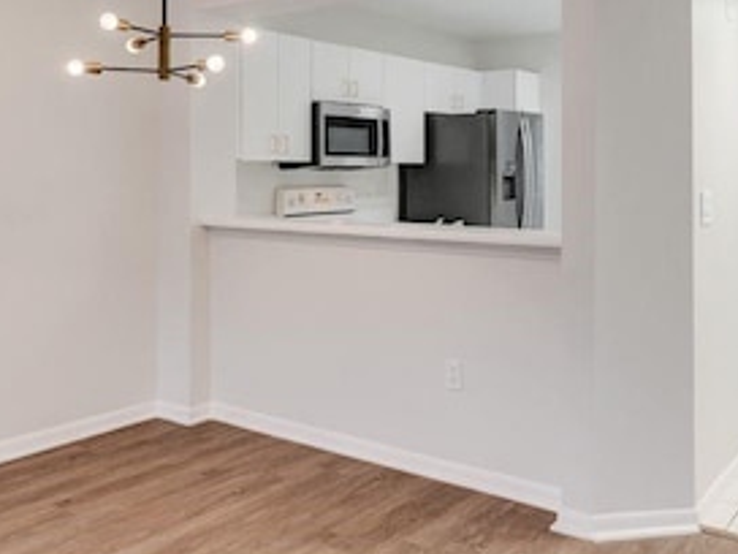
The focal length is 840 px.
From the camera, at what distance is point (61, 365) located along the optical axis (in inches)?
159

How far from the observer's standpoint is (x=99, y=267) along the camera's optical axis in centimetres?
417

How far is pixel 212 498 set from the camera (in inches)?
137

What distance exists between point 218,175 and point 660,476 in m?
2.56

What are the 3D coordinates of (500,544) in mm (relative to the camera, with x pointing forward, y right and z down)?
(3122, 461, 932)

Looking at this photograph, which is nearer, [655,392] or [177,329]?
[655,392]

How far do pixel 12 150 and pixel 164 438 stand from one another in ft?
5.12

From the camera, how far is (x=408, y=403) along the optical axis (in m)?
3.80

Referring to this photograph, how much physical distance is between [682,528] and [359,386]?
4.74ft

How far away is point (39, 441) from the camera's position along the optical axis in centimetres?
399

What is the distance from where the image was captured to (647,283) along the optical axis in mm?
3136

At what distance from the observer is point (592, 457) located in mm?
3172

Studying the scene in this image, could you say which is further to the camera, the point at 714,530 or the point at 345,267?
the point at 345,267

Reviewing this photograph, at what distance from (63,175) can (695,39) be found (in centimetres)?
284

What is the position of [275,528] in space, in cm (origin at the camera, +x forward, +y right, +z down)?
(321, -35, 91)

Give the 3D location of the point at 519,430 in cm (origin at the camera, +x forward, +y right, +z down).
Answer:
(349, 60, 60)

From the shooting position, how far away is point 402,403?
381 cm

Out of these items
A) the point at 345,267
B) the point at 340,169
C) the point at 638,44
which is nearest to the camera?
the point at 638,44

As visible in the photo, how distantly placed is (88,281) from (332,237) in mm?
1242

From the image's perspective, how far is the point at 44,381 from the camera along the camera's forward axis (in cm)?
399

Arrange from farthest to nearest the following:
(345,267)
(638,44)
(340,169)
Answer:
(340,169) → (345,267) → (638,44)

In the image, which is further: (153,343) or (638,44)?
(153,343)

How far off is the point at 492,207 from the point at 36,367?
10.5ft
